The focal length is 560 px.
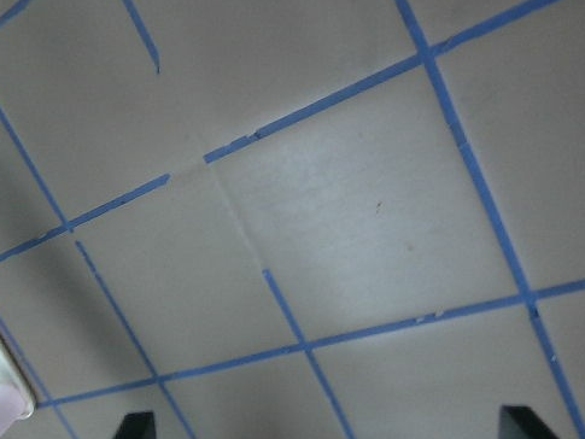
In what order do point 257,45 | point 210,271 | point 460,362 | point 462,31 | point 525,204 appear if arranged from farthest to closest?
point 210,271 → point 460,362 → point 257,45 → point 525,204 → point 462,31

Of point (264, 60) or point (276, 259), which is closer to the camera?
point (264, 60)

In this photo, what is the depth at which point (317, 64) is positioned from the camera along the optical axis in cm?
51.3

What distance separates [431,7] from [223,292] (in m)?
0.379

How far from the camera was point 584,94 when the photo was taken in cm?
44.2

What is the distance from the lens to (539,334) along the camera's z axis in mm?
530

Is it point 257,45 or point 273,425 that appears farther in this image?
point 273,425

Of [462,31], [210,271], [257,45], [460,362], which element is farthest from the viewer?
[210,271]

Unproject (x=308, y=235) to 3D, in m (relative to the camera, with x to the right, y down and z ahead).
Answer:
(0.016, 0.017, 0.585)

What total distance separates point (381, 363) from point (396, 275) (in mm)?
110

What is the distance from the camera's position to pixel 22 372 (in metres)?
0.877

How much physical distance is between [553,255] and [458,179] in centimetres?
10.5

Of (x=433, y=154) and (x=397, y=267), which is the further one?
(x=397, y=267)

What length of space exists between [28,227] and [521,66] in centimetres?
62.4

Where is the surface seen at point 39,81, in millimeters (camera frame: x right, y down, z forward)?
(-292, -159, 641)

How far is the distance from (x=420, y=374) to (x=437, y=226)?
172mm

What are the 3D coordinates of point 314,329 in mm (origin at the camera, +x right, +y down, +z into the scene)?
(24, 124, 628)

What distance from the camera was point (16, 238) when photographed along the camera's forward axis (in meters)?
0.760

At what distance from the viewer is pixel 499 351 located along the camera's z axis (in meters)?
0.552

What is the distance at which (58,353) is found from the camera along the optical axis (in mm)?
823

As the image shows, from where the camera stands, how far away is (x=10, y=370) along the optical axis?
2.875ft

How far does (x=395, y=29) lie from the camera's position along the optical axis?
47.7 cm

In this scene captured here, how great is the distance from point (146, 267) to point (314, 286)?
0.721 ft
